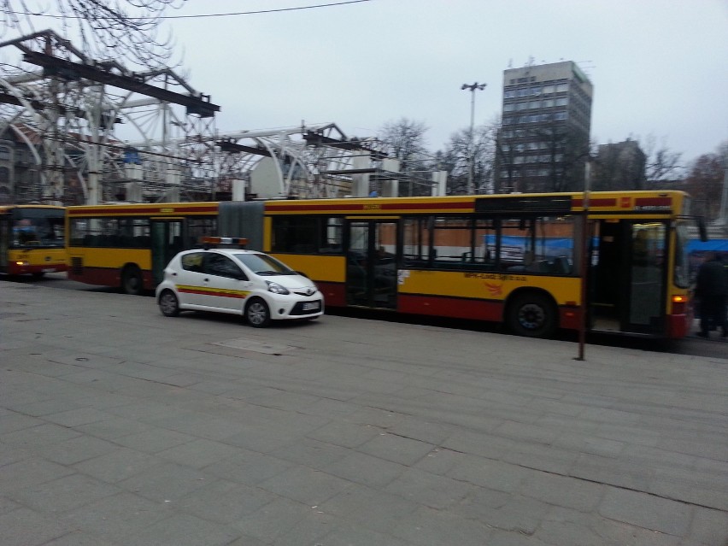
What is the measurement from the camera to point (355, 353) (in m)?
9.48

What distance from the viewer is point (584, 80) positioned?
4291cm

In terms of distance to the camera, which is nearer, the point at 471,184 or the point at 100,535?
the point at 100,535

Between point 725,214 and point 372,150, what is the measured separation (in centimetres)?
1612

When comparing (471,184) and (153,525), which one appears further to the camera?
(471,184)

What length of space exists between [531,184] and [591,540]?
38335 mm

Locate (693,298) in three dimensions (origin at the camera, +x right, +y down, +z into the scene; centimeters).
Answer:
(689, 54, 1166)

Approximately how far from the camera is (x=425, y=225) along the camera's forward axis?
42.7ft

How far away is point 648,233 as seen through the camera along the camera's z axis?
10539 millimetres

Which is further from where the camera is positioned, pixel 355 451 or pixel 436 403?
pixel 436 403

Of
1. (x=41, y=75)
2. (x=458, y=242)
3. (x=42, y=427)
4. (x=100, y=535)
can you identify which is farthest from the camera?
(x=41, y=75)

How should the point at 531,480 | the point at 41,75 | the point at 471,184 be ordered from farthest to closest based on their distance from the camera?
1. the point at 471,184
2. the point at 41,75
3. the point at 531,480

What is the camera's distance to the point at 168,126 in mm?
32719

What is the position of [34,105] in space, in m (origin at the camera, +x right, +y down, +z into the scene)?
(-14.83, -7.54, 25.11)

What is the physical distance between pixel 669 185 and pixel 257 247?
2828 centimetres

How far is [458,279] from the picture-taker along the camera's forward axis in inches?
491

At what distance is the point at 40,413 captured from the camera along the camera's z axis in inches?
233

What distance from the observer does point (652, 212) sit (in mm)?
10508

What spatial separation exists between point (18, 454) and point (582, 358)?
8.19m

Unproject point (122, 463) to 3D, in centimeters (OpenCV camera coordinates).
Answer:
(-202, 159, 466)

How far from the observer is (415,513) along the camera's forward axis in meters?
3.95

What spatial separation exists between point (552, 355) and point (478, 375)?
2399mm

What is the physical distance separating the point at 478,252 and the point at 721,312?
5516 millimetres
